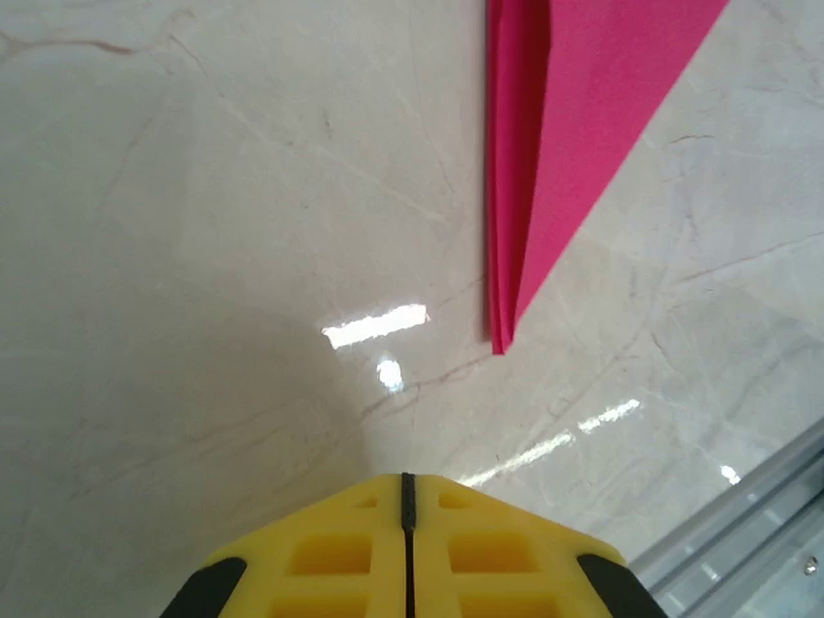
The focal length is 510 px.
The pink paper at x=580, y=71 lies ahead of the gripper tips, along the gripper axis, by 1.5 in.
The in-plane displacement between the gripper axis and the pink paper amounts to 1.3 in right and 2.8 in up.
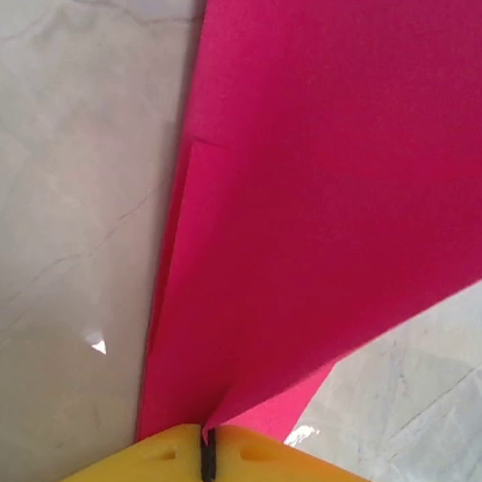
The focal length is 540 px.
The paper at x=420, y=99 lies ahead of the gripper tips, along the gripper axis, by 0.6 in.
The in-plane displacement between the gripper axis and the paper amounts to 1.3 in right and 2.3 in up.
